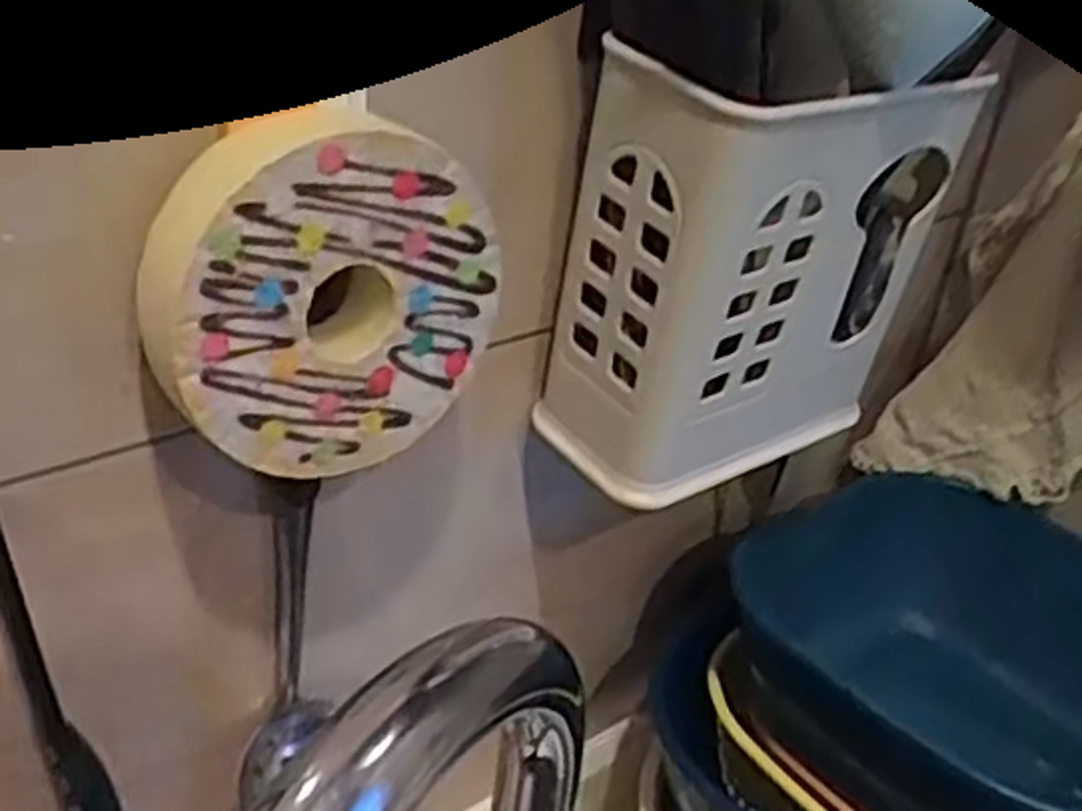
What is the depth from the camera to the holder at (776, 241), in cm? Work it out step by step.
Edges: (711, 91), (634, 508)
True size across the line of sight: about 16.0 cm
Size in the image = sqrt((711 - 634)^2 + (508 - 91)^2) = 424 px
Focal length: about 1150 px
Depth = focal length * true size / size in the image = 1150 * 16.0 / 424 = 43.4 cm
